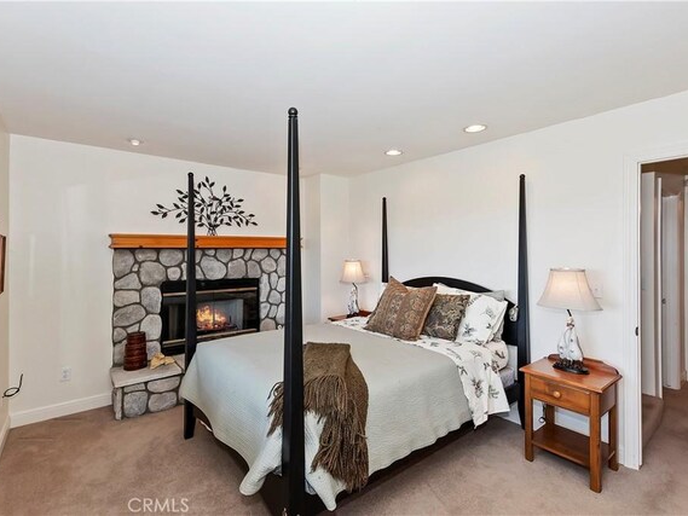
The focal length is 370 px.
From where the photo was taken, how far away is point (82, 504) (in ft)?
6.72

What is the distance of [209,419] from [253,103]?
79.8 inches

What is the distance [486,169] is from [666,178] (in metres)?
1.74

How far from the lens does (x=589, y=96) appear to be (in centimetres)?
222

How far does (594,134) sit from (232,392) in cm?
291

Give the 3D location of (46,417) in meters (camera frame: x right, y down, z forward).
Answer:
(-2.48, 1.33, 3.13)

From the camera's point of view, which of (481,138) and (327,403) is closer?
(327,403)

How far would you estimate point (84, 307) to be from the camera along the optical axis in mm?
3331

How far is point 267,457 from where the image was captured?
1.65 meters

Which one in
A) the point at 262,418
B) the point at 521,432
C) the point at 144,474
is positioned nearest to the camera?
the point at 262,418

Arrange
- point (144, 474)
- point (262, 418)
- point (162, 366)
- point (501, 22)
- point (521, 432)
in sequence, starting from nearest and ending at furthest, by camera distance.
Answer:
point (501, 22), point (262, 418), point (144, 474), point (521, 432), point (162, 366)

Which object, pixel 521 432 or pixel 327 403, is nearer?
pixel 327 403

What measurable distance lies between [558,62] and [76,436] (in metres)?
4.01

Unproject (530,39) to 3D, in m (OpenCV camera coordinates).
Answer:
(0.84, -0.99, 1.64)

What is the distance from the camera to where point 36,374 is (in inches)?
123

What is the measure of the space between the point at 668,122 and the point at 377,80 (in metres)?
1.81

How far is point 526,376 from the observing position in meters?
2.41

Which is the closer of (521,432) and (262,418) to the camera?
(262,418)

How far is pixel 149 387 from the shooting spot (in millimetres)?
3239

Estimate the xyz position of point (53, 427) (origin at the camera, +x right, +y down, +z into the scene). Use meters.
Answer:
(-2.31, 1.35, 2.99)

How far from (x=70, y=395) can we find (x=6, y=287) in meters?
1.06

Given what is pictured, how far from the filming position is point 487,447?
2.59 metres

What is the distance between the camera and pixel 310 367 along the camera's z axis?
2015 millimetres
